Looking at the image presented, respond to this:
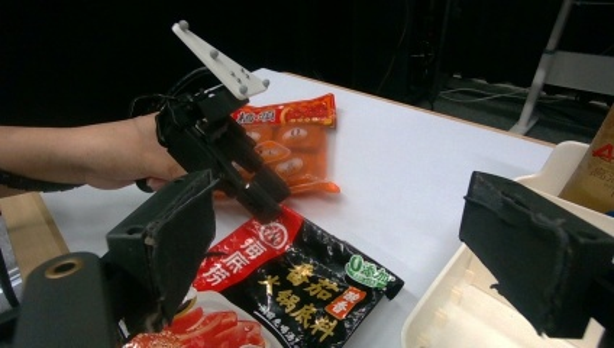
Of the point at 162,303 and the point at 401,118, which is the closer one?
the point at 162,303

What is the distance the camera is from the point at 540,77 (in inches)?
55.92

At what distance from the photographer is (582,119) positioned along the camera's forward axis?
1.63 meters

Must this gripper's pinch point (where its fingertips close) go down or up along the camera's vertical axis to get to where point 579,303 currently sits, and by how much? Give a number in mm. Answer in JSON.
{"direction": "down", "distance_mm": 20}

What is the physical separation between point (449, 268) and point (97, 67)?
48.02 inches

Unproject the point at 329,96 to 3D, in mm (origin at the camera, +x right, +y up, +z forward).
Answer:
(39, 129, 528)

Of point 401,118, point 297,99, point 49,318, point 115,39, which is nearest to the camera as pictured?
point 49,318

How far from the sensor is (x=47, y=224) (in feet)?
1.25

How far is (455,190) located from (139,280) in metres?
0.36

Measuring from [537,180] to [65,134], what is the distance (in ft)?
1.44

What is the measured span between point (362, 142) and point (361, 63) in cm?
125.1

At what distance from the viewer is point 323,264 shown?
0.896ft

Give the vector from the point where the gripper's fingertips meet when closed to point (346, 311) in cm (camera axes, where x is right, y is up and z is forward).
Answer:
(2.2, -9.6, 12.3)

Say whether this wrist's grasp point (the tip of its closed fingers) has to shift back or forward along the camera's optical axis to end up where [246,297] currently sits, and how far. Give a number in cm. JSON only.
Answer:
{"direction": "forward", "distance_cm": 13.9}

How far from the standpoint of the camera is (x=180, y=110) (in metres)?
0.26

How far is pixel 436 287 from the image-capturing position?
21.1cm

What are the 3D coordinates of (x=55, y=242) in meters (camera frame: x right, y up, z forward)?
(-0.283, -0.078, 0.352)

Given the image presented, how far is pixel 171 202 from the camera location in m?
0.07

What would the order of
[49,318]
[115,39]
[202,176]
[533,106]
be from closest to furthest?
[49,318], [202,176], [115,39], [533,106]

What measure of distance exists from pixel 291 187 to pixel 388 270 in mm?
137

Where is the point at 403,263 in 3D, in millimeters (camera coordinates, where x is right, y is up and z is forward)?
(89, -82, 288)

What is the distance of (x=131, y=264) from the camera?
2.48 inches

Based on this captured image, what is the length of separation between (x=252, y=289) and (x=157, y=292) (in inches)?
8.12

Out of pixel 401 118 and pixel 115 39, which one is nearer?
pixel 401 118

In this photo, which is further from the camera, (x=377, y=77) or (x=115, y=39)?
(x=377, y=77)

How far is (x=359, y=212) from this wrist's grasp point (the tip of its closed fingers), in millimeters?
240

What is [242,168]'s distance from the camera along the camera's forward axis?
0.33 meters
